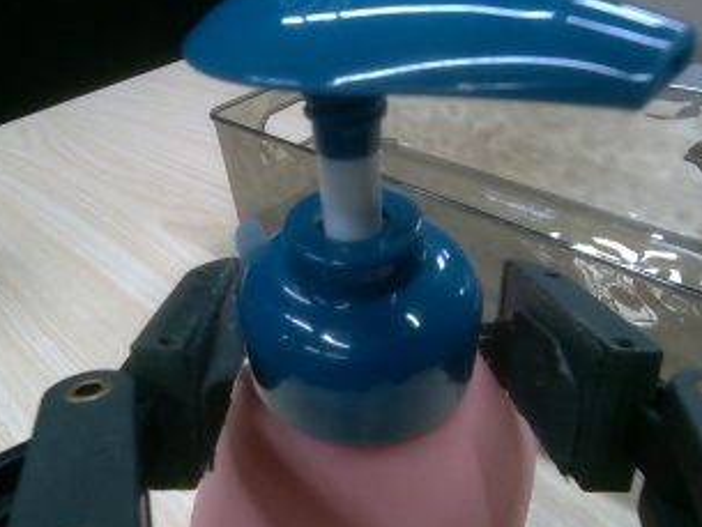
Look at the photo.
Relative to the camera, the spot at pixel (604, 123) is deeper than the bottle @ (367, 477) by 212 millimetres.
The vector from the plastic box @ (643, 215) to the spot at pixel (456, 258) has a length of 273 millimetres.
Of the plastic box @ (643, 215) and the spot at pixel (268, 454), the camera is closer to the spot at pixel (268, 454).
In this image, the depth of the spot at pixel (116, 279) is roughly 280 millimetres.
